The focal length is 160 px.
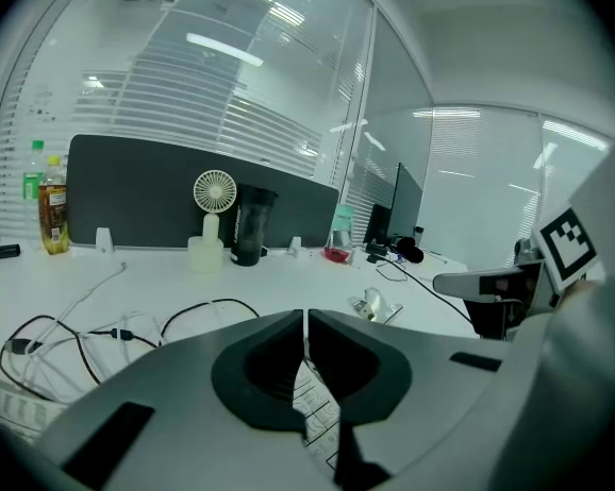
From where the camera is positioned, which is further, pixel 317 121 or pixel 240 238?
pixel 317 121

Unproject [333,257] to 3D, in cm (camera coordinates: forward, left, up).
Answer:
(57.8, -9.4, -4.5)

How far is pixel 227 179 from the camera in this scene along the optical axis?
0.295 meters

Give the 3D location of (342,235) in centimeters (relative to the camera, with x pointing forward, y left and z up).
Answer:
(68.9, -15.1, 4.3)

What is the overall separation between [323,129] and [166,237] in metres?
0.626

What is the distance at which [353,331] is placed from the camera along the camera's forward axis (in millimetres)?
75

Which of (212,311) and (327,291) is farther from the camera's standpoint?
(327,291)

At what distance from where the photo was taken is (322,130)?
52.5cm

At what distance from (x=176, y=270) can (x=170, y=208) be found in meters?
0.139

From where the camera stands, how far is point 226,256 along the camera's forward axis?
395 millimetres

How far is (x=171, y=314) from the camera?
7.12 inches

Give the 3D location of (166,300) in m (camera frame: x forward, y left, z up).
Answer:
(0.198, 0.220, -0.090)

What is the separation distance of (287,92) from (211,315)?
0.638 m

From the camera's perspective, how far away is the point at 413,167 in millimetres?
1124

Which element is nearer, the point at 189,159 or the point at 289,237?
the point at 189,159

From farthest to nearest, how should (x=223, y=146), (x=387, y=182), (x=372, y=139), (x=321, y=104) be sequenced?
(x=387, y=182) > (x=372, y=139) > (x=321, y=104) > (x=223, y=146)

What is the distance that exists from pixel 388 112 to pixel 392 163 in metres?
0.316

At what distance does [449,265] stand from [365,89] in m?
1.226

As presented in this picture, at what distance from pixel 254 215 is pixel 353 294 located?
30.1 cm

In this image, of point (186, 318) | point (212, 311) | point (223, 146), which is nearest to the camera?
point (186, 318)

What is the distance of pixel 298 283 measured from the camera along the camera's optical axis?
0.372m

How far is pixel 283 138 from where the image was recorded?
1.477 feet

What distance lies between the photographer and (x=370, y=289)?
316mm
